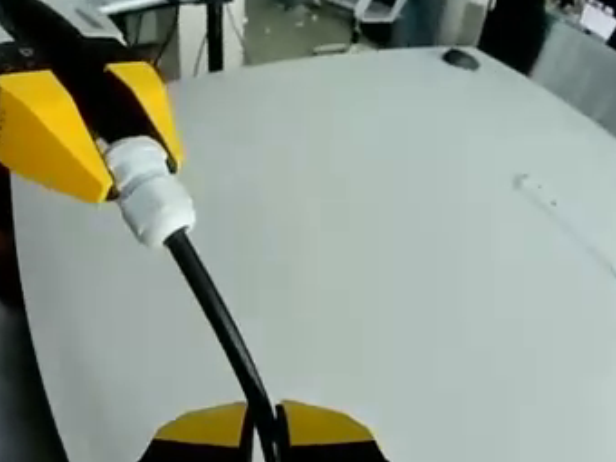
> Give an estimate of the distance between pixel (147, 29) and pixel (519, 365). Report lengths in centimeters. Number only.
236.4
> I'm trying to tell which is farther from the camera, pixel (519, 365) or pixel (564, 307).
pixel (564, 307)
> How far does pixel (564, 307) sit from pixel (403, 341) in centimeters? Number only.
20.0
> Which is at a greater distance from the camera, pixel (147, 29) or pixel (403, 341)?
pixel (147, 29)
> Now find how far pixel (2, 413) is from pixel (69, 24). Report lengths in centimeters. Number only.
27.2
